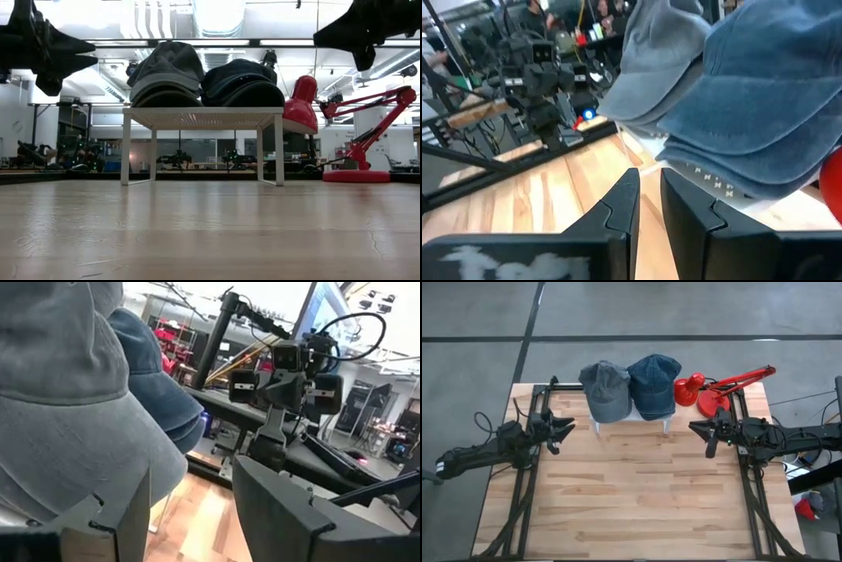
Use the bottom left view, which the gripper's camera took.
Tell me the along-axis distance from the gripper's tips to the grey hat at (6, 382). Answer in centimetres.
8.4 cm or so.
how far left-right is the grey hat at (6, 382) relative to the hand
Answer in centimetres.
My estimate is 10.5 cm to the left.
